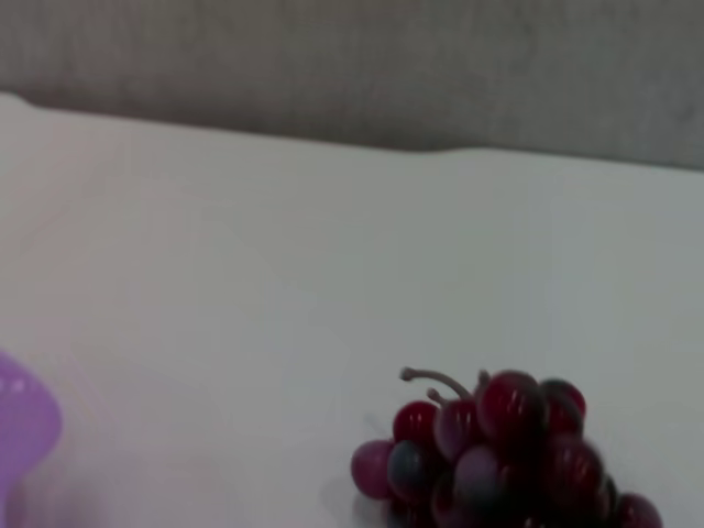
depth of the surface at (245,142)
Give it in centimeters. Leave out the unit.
51.4
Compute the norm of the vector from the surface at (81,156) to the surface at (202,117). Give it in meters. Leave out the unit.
0.107
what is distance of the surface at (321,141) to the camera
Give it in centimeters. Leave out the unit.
53.9
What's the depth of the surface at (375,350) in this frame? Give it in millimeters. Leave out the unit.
314
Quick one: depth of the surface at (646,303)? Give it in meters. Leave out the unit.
0.354
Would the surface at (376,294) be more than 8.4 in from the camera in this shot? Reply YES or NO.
YES
